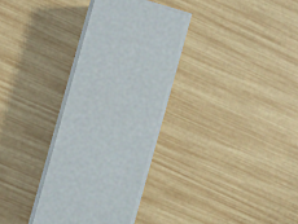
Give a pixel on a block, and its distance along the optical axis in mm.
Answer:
(104, 137), 157 mm

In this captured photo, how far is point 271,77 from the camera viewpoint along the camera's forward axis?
19.9cm

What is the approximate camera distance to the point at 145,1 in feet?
0.518

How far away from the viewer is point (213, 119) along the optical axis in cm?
19.8

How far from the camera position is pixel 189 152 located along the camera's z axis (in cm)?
19.7

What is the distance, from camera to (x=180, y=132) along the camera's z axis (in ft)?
0.646

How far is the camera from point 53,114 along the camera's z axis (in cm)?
19.3
